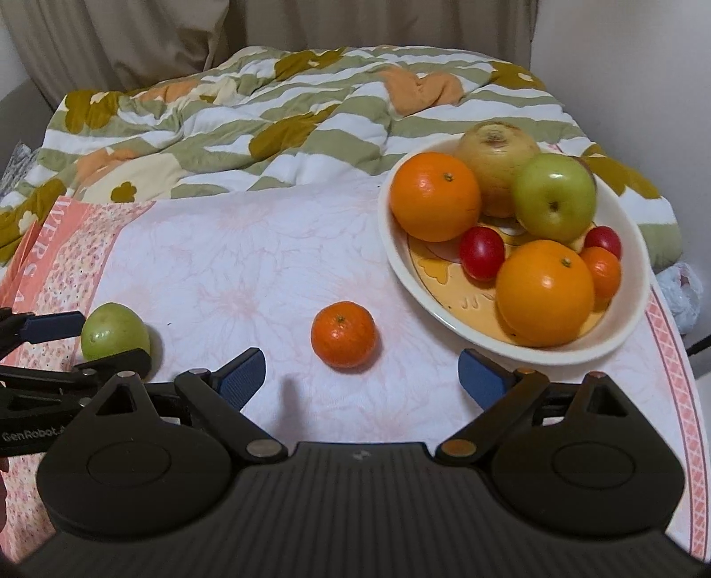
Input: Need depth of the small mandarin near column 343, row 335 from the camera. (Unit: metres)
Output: around 0.169 m
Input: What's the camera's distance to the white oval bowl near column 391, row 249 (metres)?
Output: around 0.187 m
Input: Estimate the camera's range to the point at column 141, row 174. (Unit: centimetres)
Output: around 59.0 cm
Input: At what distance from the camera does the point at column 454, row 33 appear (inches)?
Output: around 41.0 in
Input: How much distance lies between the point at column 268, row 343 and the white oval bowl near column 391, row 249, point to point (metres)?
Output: around 0.094 m
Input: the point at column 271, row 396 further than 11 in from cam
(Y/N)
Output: N
